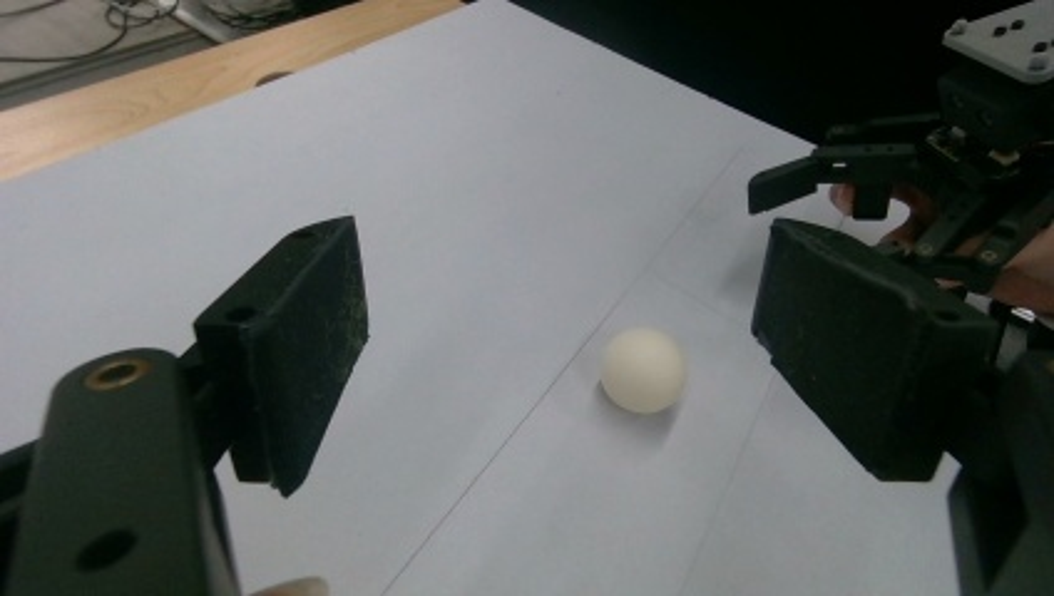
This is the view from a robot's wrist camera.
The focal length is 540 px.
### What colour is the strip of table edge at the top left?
Light wood brown

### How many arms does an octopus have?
Eight arms

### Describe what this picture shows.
A small off-white ball sits on a white surface between the dark jaws of a gripper, with another dark gripper and part of a person's hand at the right.

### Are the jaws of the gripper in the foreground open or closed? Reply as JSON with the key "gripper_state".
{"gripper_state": "open"}

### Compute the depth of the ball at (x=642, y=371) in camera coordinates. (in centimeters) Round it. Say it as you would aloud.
twenty-four centimetres

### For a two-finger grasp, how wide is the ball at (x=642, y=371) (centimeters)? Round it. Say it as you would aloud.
four centimetres

